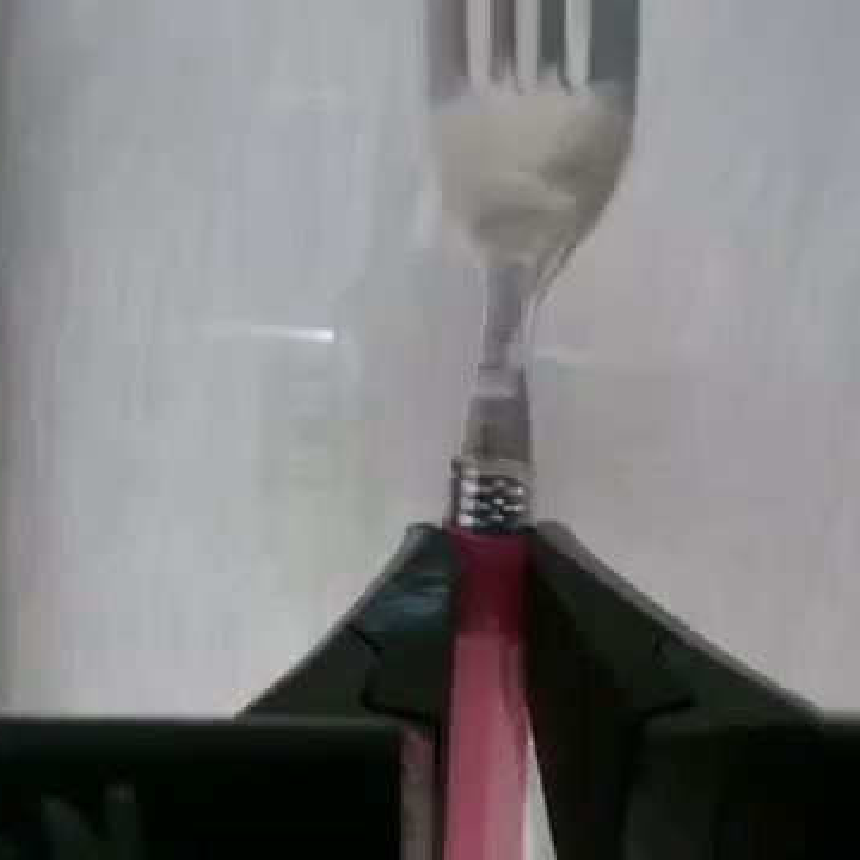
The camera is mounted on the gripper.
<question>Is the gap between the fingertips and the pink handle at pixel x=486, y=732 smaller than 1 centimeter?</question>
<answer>No.</answer>
